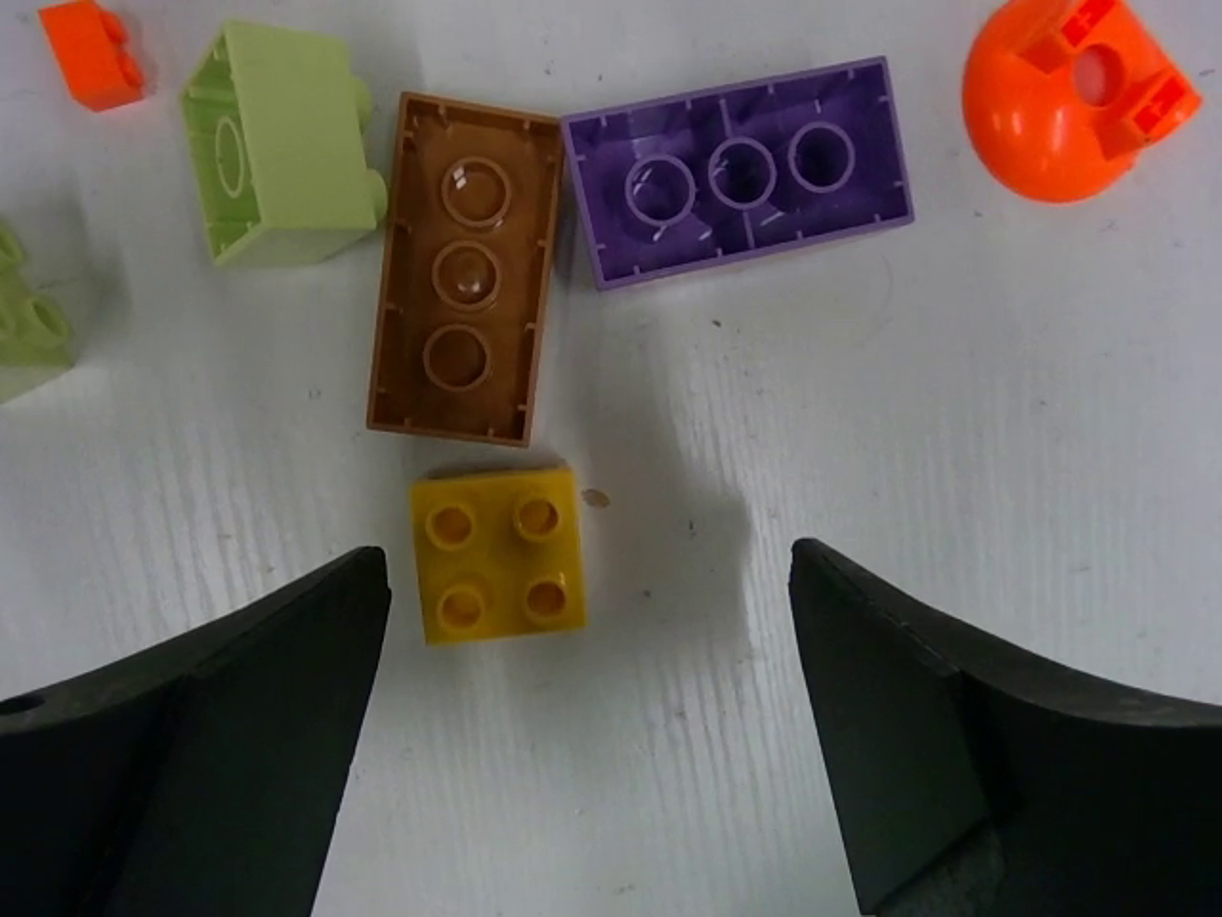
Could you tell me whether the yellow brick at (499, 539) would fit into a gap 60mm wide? yes
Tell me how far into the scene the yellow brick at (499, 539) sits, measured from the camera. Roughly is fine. The camera is 15cm from the yellow brick at (499, 539).
